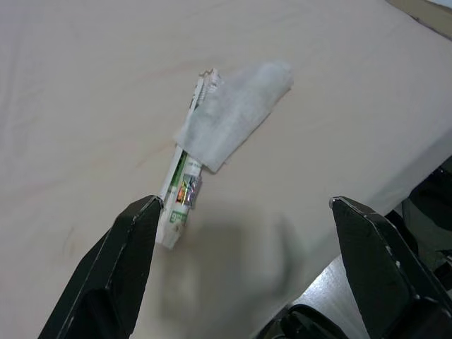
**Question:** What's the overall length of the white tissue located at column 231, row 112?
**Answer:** 11.7 cm

